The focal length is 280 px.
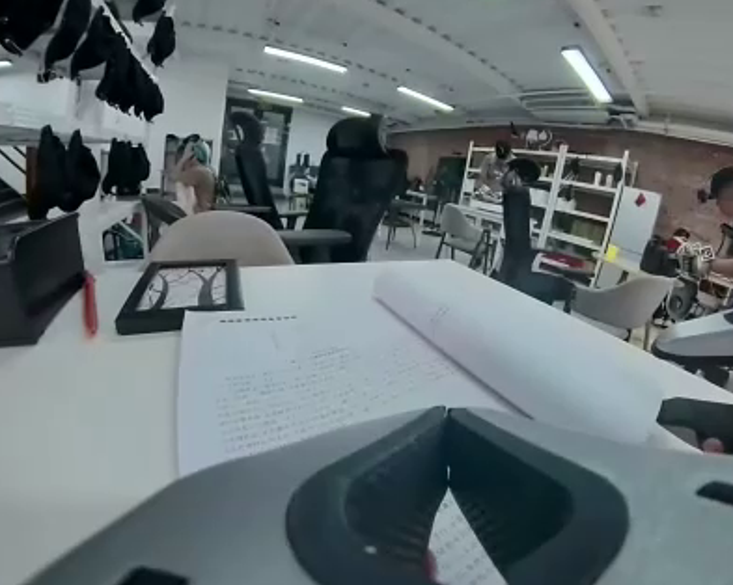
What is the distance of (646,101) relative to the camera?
80.04 inches

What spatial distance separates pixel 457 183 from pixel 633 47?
3446 millimetres

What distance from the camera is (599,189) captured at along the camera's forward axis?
9.419ft

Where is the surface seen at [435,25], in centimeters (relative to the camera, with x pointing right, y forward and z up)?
(60.6, 240.4, 311.4)

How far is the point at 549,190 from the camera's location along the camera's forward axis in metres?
3.545

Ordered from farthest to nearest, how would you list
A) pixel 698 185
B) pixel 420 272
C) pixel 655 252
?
pixel 698 185 → pixel 655 252 → pixel 420 272

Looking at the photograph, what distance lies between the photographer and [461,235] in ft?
7.727

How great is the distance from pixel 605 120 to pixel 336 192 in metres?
4.535

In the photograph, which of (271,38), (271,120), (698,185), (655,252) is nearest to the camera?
(655,252)

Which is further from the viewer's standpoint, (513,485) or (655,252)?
(655,252)

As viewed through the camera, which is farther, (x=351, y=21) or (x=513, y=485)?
(x=351, y=21)

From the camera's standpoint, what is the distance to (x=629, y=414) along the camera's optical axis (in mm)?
104

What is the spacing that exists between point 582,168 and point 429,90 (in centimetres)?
303.0

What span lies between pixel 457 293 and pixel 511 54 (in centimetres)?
401.3

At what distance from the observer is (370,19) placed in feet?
7.645

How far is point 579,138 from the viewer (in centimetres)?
318.6

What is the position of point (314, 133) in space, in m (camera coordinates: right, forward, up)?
(-1.149, 5.194, 3.100)

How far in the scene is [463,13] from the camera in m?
2.030

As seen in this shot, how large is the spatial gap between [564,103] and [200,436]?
499.1cm

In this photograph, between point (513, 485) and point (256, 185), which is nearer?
point (513, 485)

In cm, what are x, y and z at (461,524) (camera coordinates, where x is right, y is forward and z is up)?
(3.5, 10.1, -10.4)

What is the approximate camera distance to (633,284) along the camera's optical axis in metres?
0.764

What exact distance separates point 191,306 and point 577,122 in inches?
209.02
